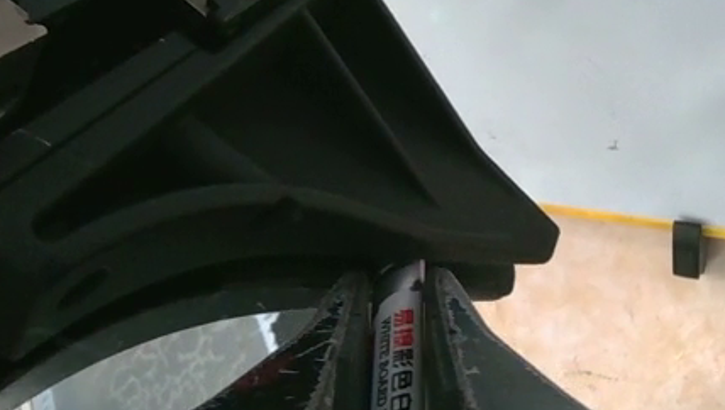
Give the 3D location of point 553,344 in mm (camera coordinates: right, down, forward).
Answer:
(112, 82, 424)

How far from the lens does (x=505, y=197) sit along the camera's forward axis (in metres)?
0.164

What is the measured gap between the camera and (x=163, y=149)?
0.108 meters

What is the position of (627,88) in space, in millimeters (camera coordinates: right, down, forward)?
(119, -52, 318)

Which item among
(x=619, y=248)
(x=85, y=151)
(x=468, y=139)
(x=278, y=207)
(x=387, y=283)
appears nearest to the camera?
(x=85, y=151)

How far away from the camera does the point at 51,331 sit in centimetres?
9.9

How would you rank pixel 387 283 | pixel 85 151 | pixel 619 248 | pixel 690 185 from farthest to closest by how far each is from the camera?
pixel 619 248
pixel 690 185
pixel 387 283
pixel 85 151

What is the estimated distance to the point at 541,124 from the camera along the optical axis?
0.368m

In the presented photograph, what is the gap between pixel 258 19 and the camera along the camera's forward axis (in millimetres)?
127

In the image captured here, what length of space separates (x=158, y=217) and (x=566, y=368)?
0.362m

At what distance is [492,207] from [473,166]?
1.1 cm

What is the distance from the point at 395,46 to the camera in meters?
0.159

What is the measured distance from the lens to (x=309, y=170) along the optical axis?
13.1 centimetres

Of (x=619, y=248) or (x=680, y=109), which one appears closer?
(x=680, y=109)

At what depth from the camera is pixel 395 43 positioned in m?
0.159

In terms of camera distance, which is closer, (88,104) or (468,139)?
(88,104)

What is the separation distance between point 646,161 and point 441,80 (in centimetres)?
11.7

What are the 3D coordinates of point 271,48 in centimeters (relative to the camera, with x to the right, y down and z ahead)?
(-1.6, -2.8, 13.1)

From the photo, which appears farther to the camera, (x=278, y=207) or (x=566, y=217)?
(x=566, y=217)

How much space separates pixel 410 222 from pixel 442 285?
16 mm

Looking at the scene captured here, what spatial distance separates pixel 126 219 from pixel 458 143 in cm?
8.7

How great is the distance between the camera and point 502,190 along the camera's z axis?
0.165 metres
